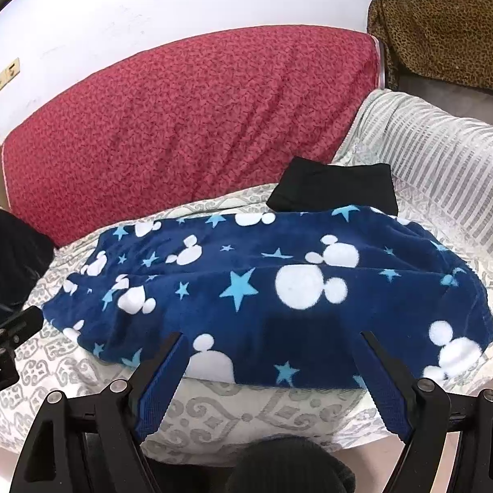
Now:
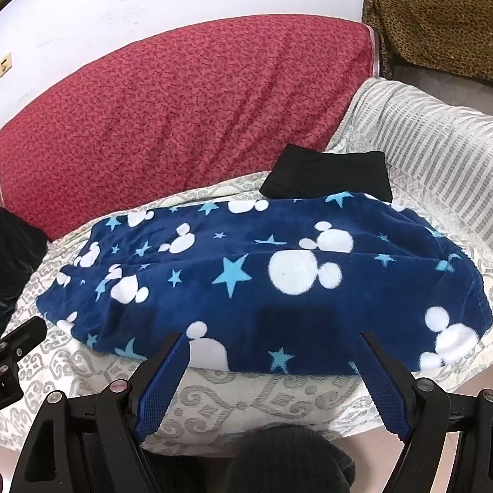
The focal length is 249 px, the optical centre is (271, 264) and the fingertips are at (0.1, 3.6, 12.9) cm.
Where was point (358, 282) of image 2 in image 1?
[364, 296]
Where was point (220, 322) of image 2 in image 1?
[227, 335]
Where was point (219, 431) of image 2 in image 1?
[224, 442]
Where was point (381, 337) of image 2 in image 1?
[381, 340]
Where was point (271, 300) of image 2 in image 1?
[277, 314]
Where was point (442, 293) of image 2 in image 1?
[446, 307]
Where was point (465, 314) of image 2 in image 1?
[469, 327]
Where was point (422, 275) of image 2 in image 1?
[426, 289]
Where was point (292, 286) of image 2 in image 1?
[299, 301]
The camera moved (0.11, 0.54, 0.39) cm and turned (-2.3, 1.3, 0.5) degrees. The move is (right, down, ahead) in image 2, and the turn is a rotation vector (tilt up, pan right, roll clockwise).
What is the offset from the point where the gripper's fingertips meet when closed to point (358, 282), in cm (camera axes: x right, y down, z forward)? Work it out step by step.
Match in image 1: (364, 296)
Lens distortion: small
Without the rotation = (364, 296) rotated by (2.3, -1.3, -0.5) degrees = (357, 285)
Disparity in y = 285 - 282 = 3 px, too small to triangulate
Depth by eye ≈ 26.6 cm
Right of the camera ≈ 9.7 cm
Down from the camera ≈ 1.9 cm
From the fingertips = (right, down, depth) - fingertips = (9.7, 1.9, 26.6) - (0.1, 3.6, 12.9) = (9.6, -1.7, 13.7) cm
Between the fingers? no
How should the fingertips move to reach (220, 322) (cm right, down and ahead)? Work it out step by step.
Match in image 1: (227, 335)
Lens distortion: small
Without the rotation = (227, 335) rotated by (2.3, -1.3, -0.5) degrees = (222, 325)
Disparity in y = 325 - 322 = 3 px, too small to triangulate
Depth by eye ≈ 28.5 cm
Right of the camera ≈ -6.0 cm
Down from the camera ≈ 6.8 cm
From the fingertips = (right, down, depth) - fingertips = (-6.0, 6.8, 28.5) - (0.1, 3.6, 12.9) = (-6.1, 3.2, 15.6) cm
Between the fingers? no
